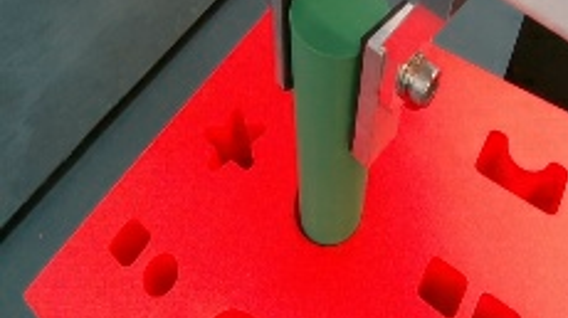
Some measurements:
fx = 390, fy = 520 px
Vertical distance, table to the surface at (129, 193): 5.0 cm.
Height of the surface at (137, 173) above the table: 5.0 cm.
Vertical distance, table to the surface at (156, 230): 5.0 cm.
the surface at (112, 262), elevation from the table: 5.0 cm.
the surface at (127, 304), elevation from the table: 5.0 cm.
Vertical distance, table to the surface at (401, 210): 4.9 cm.
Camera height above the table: 21.9 cm.
